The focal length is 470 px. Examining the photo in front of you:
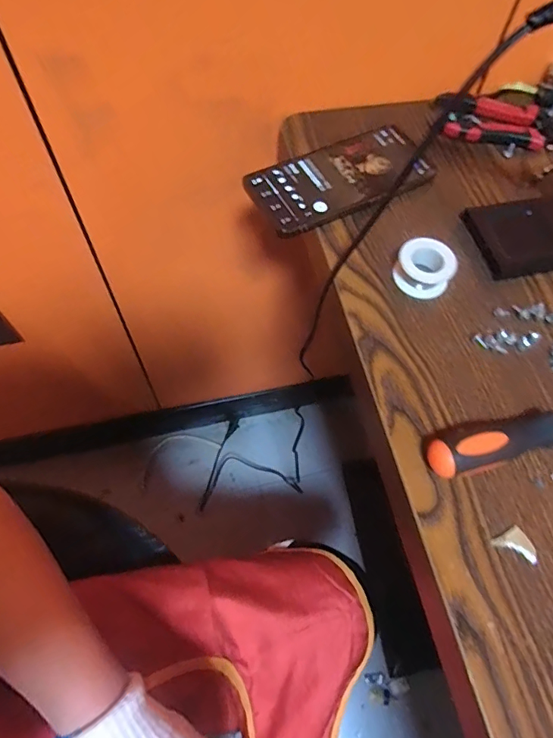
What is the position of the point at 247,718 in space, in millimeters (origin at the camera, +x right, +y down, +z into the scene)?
(-27, 327, 440)

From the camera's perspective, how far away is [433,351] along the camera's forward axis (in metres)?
0.350

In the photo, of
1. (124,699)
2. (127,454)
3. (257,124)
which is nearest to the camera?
(124,699)

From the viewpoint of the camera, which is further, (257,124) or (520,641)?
(257,124)

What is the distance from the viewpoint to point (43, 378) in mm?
813

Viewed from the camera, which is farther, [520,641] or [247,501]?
[247,501]

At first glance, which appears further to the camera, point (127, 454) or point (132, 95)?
point (127, 454)

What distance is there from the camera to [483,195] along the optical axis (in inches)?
16.60

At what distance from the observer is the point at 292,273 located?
2.241 ft

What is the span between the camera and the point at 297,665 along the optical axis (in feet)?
1.565

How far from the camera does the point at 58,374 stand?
0.818 m

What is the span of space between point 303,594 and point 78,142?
1.725ft

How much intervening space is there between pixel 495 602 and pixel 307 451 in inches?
30.99

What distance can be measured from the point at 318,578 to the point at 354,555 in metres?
0.479

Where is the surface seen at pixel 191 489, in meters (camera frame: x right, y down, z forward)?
(-0.184, 0.261, 1.015)

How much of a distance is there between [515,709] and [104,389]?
0.800 m

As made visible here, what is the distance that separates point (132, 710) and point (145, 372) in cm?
64.6

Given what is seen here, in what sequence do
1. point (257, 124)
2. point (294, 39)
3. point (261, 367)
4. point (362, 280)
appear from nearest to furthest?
1. point (362, 280)
2. point (294, 39)
3. point (257, 124)
4. point (261, 367)

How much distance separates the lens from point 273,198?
40.1 centimetres

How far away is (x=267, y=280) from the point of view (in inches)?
27.82

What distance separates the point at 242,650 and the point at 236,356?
1.756 ft

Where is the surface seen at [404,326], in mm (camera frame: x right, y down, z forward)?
(98, -33, 360)

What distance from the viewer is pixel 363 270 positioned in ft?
1.241
